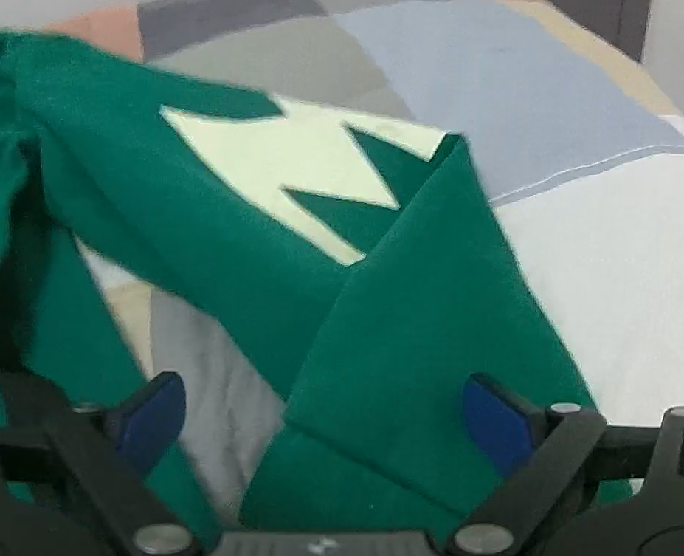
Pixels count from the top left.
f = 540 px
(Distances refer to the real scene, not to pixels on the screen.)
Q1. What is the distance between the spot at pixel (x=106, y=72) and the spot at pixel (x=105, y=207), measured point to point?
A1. 0.115 m

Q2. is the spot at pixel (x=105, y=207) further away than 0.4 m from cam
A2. no

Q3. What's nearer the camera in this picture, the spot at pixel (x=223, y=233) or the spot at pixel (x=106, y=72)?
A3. the spot at pixel (x=223, y=233)

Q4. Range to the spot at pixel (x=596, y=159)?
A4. 0.320 m

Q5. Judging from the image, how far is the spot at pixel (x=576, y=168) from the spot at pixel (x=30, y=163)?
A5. 0.323 m

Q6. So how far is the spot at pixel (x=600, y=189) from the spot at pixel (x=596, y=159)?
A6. 0.031 m

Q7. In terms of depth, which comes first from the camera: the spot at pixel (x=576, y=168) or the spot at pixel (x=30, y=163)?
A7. the spot at pixel (x=30, y=163)

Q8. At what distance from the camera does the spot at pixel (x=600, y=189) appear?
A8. 0.302 m

